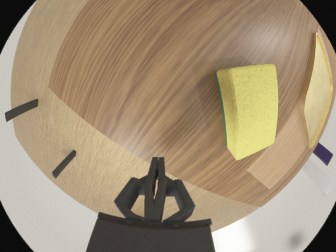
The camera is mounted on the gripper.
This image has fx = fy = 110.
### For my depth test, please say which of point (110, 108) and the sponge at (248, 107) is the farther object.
That's point (110, 108).

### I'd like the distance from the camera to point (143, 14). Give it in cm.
It's 8.6 centimeters away.

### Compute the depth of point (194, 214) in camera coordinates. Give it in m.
About 2.053 meters from the camera.

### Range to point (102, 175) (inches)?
Roughly 59.5 inches.

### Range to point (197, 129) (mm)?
That's 144 millimeters.

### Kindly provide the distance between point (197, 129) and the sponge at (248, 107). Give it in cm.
Straight line: 7.0 centimeters.

